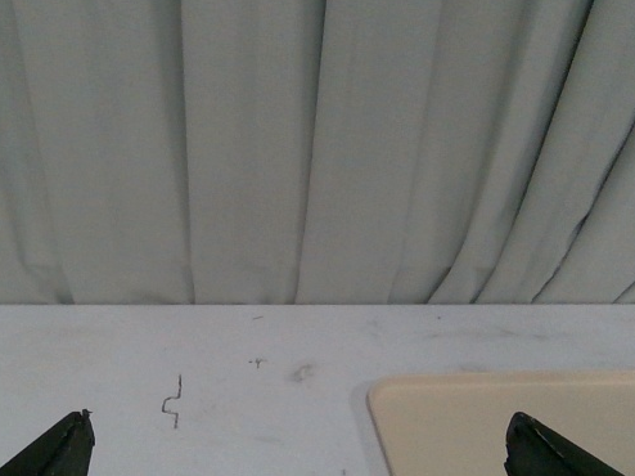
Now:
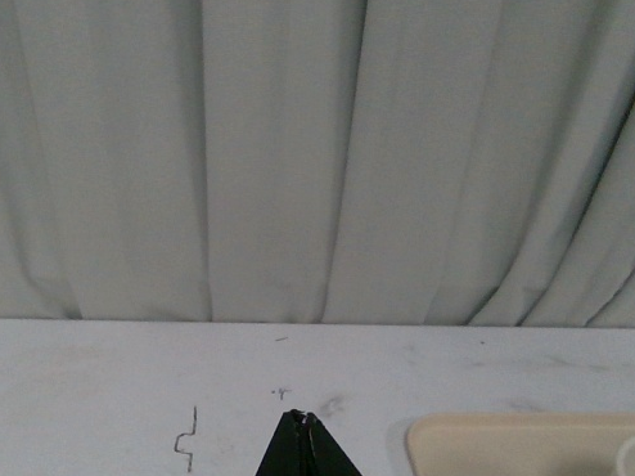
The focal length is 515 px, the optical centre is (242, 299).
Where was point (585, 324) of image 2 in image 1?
[531, 301]
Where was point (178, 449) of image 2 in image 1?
[165, 410]
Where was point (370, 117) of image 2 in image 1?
[331, 114]
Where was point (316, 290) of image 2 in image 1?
[289, 272]
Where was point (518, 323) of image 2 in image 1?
[472, 301]
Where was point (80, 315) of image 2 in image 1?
[72, 300]
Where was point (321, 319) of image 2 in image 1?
[295, 300]
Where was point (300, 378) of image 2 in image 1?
[274, 350]
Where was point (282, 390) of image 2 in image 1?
[258, 360]
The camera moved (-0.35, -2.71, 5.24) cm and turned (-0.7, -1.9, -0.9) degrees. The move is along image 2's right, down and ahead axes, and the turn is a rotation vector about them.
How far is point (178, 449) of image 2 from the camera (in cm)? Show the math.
Same point in image 1: (165, 410)
Lens distortion: small
With the camera's turn undone = (165, 410) rotated by (0.7, 1.9, 0.9) degrees = (181, 402)
Disparity in y = 402 − 449 = -47 px
Pixels from centre = 402 − 299 = 103 px
Depth = (focal length × move down − pixels from centre × move ahead) ÷ disparity = (515 × (-2.71) − 103 × 5.24) ÷ (-47) = (-1395.65 − 539.72) ÷ (-47) = -1935.37 ÷ (-47) = 41.2 cm
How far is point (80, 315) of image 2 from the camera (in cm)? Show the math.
Same point in image 1: (72, 300)
Lens distortion: small
With the camera's turn undone = (72, 300) rotated by (0.7, 1.9, 0.9) degrees = (91, 291)
Disparity in y = 291 − 315 = -24 px
Pixels from centre = 291 − 299 = -8 px
Depth = (focal length × move down − pixels from centre × move ahead) ÷ disparity = (515 × (-2.71) − (-8) × 5.24) ÷ (-24) = (-1395.65 − (-41.92)) ÷ (-24) = -1353.73 ÷ (-24) = 56.4 cm
